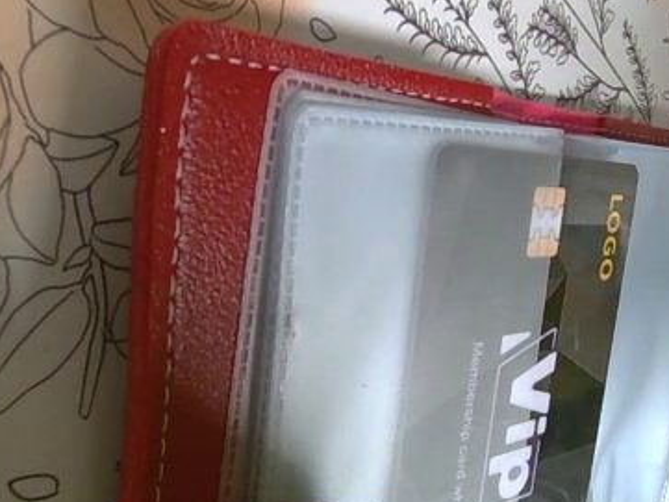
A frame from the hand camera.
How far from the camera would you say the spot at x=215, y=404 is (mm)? Roughly 78 mm.
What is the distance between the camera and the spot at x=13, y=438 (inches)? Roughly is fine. Roughly 3 in.
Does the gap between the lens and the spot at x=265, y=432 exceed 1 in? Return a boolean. True
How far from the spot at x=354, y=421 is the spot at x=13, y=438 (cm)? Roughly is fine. Roughly 4 cm.
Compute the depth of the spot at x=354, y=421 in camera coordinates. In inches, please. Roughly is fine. Roughly 4 in.
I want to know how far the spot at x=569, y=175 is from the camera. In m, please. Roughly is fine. Roughly 0.11 m.
